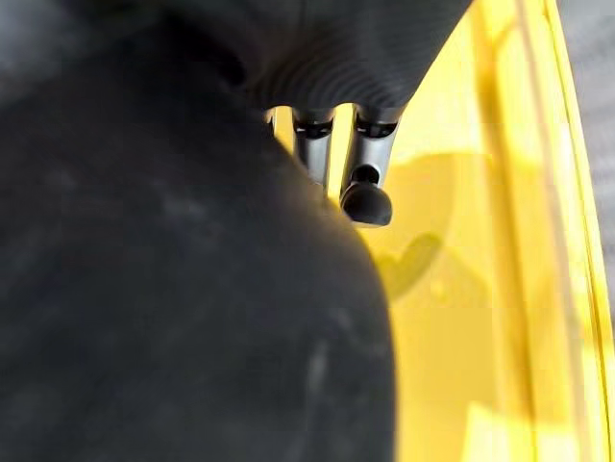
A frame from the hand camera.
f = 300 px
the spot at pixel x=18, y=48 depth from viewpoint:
1.6 in
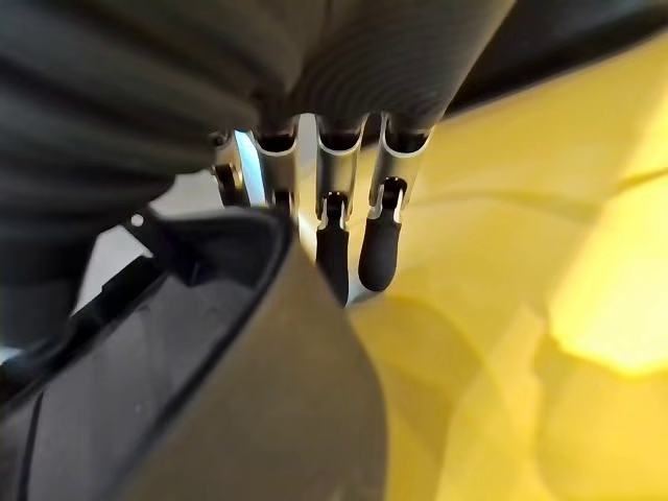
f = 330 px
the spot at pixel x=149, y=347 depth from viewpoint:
2.9 in
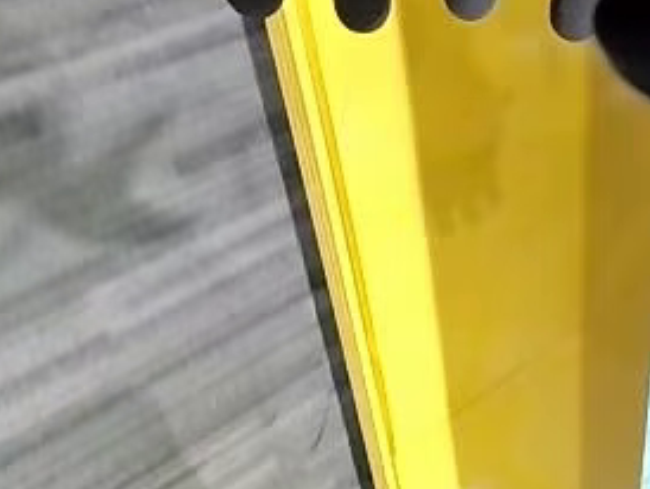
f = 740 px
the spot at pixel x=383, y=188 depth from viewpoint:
24.3 in
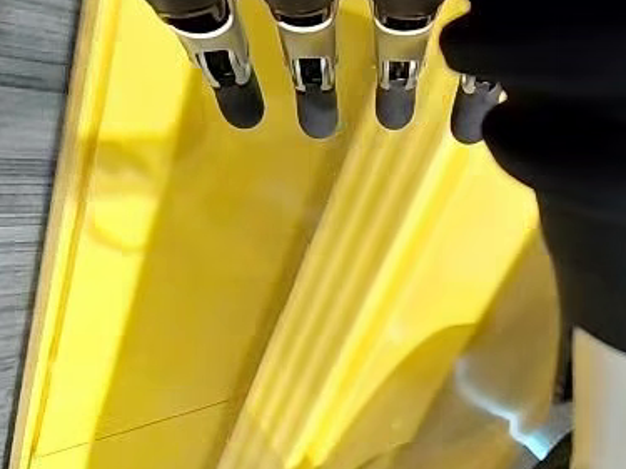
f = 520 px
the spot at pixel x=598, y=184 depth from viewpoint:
2.1 in
